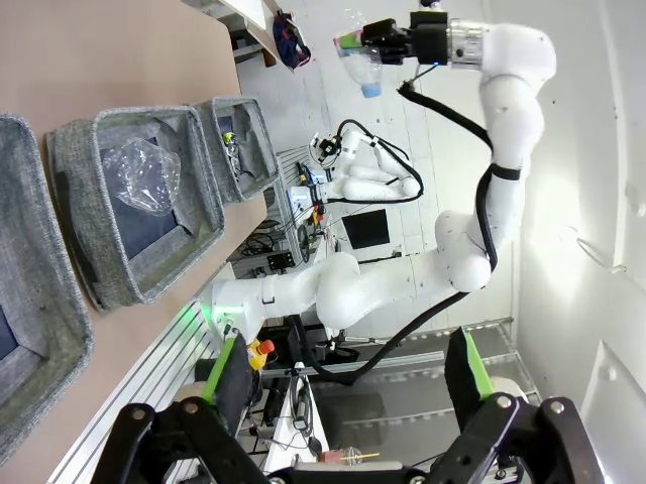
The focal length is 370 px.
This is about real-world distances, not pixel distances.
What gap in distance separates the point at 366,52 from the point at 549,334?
10.587 feet

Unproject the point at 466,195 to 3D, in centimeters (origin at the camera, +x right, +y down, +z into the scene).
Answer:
(134.1, -49.4, 333.7)

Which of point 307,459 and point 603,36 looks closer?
point 307,459

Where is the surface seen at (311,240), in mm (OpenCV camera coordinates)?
(-97, -36, 2236)

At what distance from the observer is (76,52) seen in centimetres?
35.4

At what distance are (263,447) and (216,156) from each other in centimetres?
79.8

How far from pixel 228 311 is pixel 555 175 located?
254.4cm

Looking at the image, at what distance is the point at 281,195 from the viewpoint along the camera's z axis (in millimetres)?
1869

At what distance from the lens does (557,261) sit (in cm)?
257.1

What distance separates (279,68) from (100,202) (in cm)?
317.6

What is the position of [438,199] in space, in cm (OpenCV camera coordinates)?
(106.1, -45.1, 337.7)

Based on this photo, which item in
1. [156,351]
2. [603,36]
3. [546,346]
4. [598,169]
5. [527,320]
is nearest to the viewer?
[156,351]

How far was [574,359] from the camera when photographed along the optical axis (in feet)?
7.820

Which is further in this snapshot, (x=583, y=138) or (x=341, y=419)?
(x=341, y=419)

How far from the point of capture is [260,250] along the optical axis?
2.199 metres

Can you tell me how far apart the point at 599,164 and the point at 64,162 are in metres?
2.430

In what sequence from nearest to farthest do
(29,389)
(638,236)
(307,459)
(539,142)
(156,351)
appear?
(29,389) < (156,351) < (307,459) < (638,236) < (539,142)

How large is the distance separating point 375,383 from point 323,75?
9.433 ft

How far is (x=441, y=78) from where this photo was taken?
2.975 metres

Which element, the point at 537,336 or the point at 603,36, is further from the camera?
the point at 537,336

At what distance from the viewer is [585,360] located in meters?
2.210

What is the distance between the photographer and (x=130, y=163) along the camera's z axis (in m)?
0.471

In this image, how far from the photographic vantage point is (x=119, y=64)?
450 mm
